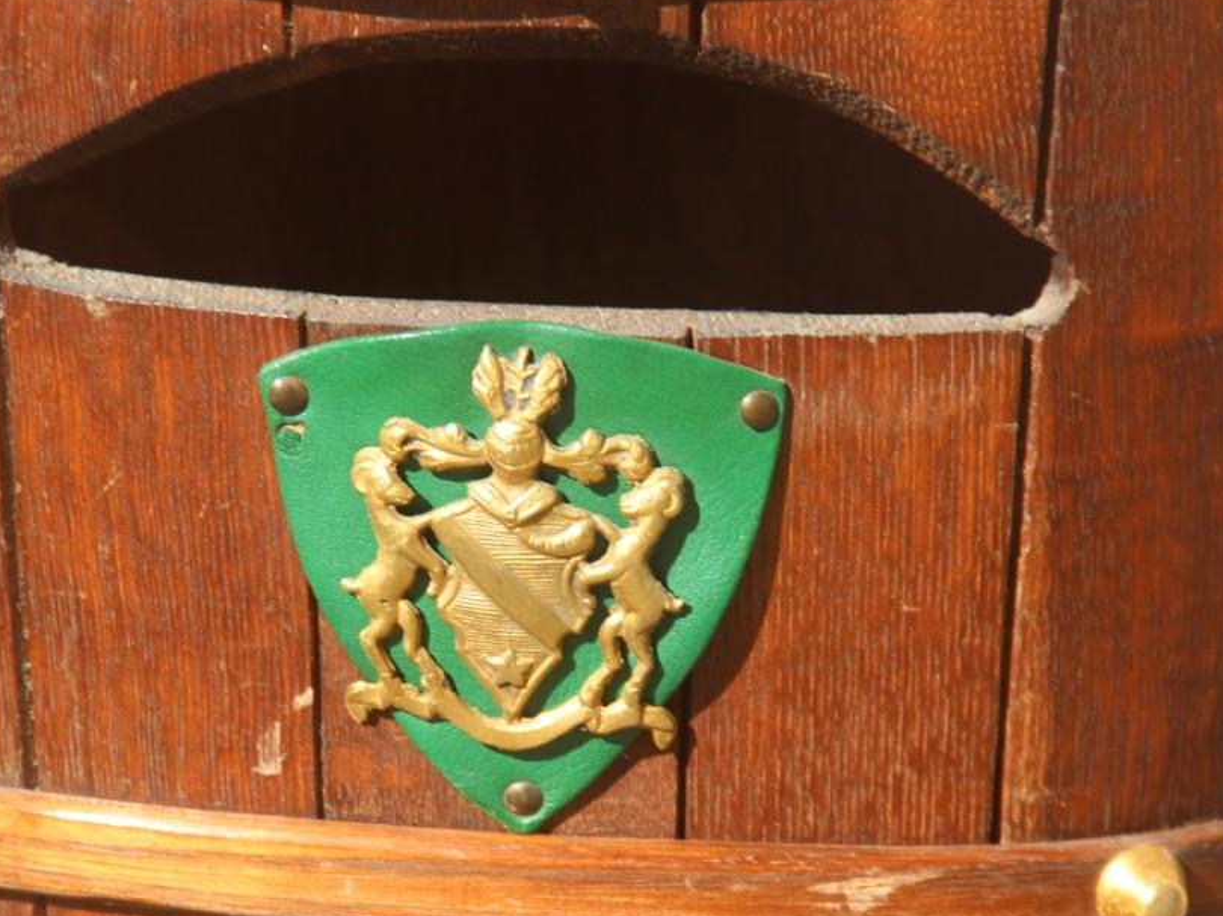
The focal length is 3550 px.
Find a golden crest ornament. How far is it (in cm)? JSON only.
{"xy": [520, 536], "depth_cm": 61.8}
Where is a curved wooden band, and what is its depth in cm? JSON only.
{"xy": [559, 866], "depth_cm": 63.7}
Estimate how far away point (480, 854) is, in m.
0.637
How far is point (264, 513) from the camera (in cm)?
63.1
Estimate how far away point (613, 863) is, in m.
0.636
